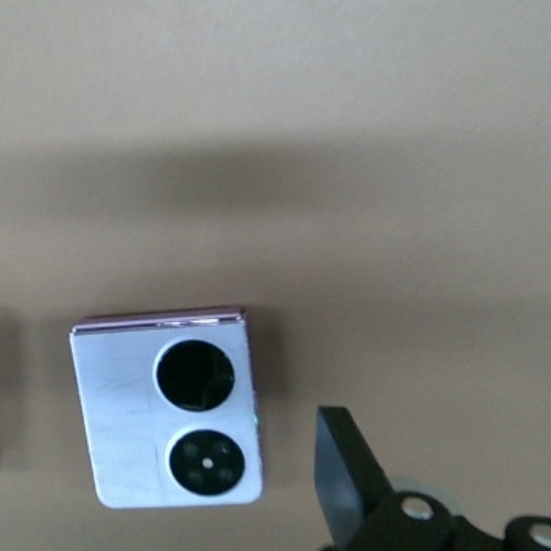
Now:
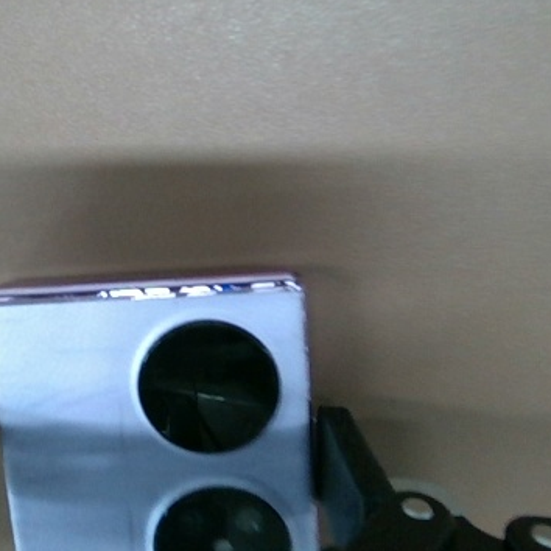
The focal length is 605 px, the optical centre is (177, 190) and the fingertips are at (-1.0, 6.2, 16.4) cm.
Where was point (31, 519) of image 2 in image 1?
[100, 451]
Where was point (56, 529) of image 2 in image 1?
[114, 456]
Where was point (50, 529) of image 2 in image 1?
[111, 457]
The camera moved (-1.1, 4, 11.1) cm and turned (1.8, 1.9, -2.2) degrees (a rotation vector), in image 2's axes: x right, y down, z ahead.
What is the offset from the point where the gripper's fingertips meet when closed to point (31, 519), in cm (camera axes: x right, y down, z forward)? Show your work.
Match in image 1: (100, 451)
Lens distortion: small
Corrected for the turn = (100, 451) rotated by (-1.8, -1.9, 2.2) degrees = (68, 472)
Disparity in y = 472 - 519 = -47 px
Pixels from centre = 472 - 190 = 282 px
Depth = (focal length * move down - pixels from centre * move ahead) / disparity = (605 * 4 - 282 * 11.1) / (-47) = (2420 - 3130.2) / (-47) = -710.2 / (-47) = 15.1 cm
Right of the camera = (x - centre x) * depth / focal length = (31 - 177) * 15.1 / 605 = -3.6 cm
Down from the camera = (y - centre y) * depth / focal length = (519 - 190) * 15.1 / 605 = 8.2 cm
From the fingertips = (right, down, depth) - fingertips = (-3.6, 8.2, 15.1) - (-1.0, 6.2, 16.4) = (-2.6, 2.0, -1.3) cm
Between the fingers? no
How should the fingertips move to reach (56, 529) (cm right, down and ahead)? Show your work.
Match in image 1: (114, 456)
Lens distortion: small
Corrected for the turn = (114, 456) rotated by (-1.8, -1.9, 2.2) degrees = (82, 477)
Disparity in y = 477 - 529 = -52 px
Pixels from centre = 477 - 190 = 287 px
Depth = (focal length * move down - pixels from centre * move ahead) / disparity = (605 * 4 - 287 * 11.1) / (-52) = (2420 - 3185.7) / (-52) = -765.7 / (-52) = 14.7 cm
Right of the camera = (x - centre x) * depth / focal length = (56 - 177) * 14.7 / 605 = -2.9 cm
Down from the camera = (y - centre y) * depth / focal length = (529 - 190) * 14.7 / 605 = 8.2 cm
From the fingertips = (right, down, depth) - fingertips = (-2.9, 8.2, 14.7) - (-1.0, 6.2, 16.4) = (-1.9, 2.0, -1.7) cm
Between the fingers? no
